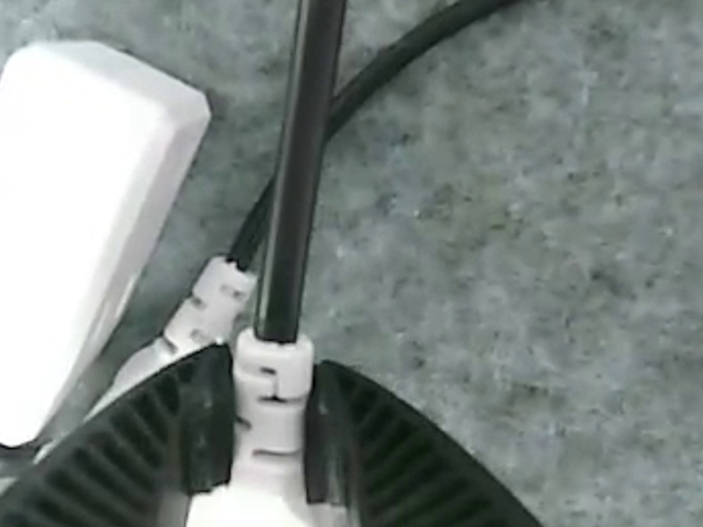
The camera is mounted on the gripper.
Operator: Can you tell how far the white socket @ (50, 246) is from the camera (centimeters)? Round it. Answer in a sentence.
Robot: From the lens, the white socket @ (50, 246) is about 11 cm away.
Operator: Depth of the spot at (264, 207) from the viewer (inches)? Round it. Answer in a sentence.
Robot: The spot at (264, 207) has a depth from the camera of 5 in.
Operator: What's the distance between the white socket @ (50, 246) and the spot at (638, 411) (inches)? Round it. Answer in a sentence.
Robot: In the real scene, the white socket @ (50, 246) and the spot at (638, 411) are separated by 3 in, point to point.
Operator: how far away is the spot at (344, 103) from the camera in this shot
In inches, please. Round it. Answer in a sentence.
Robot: The z-distance from the camera to the spot at (344, 103) is 5 in.
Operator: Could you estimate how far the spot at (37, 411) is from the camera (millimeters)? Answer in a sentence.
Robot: From where the picture was taken, the spot at (37, 411) is about 118 mm away.
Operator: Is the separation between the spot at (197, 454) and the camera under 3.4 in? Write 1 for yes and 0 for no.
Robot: 0
